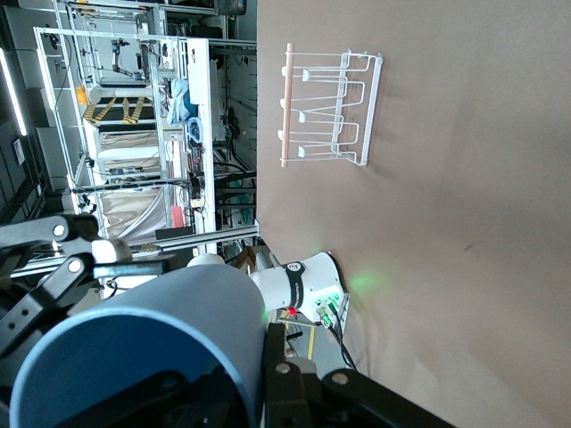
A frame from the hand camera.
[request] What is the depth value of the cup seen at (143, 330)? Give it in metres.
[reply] 0.163
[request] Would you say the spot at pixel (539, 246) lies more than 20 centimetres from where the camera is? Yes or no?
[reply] Yes
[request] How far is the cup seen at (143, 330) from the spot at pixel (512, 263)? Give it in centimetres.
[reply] 51.4
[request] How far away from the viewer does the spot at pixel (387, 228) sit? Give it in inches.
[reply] 29.4
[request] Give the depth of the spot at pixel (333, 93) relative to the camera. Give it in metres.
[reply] 0.859
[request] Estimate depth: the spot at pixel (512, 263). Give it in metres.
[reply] 0.494
